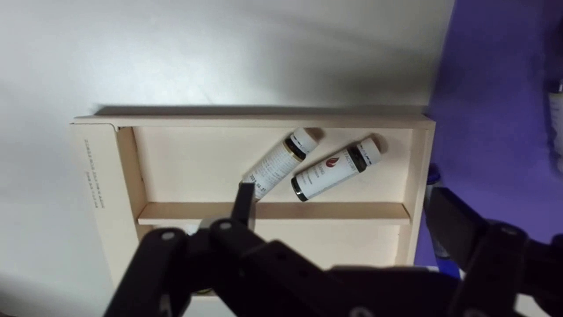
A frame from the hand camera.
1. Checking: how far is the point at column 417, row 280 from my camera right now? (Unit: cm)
Roughly 9.2 centimeters from the viewpoint.
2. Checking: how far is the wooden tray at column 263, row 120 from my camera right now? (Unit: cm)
Roughly 25.8 centimeters from the viewpoint.
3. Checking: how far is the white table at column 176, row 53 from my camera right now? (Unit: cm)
Roughly 25.8 centimeters from the viewpoint.
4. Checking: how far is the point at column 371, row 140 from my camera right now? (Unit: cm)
Roughly 26.7 centimeters from the viewpoint.
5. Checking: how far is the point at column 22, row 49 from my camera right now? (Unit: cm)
Roughly 25.8 centimeters from the viewpoint.
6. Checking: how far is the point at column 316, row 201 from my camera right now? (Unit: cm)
Roughly 30.4 centimeters from the viewpoint.
